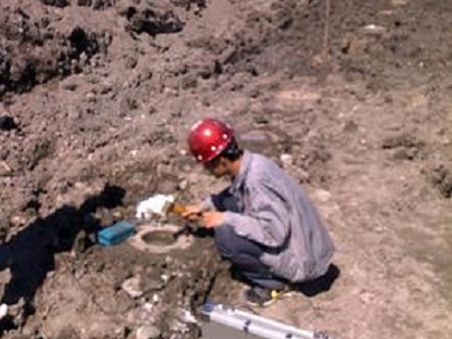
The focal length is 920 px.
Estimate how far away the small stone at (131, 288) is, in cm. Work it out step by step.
Edges: (131, 276), (136, 298)
True span ≈ 13.3 cm
Span in the image = √((136 − 131)² + (298 − 276)²) = 23 px
Depth = focal length × true span ÷ span in the image = 920 × 13.3 ÷ 23 = 532.0 cm
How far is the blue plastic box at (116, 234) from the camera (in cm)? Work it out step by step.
Edges: (97, 241), (135, 225)
True span ≈ 27.6 cm
Span in the image = √((135 − 97)² + (241 − 225)²) = 41 px
Depth = focal length × true span ÷ span in the image = 920 × 27.6 ÷ 41 = 619.3 cm
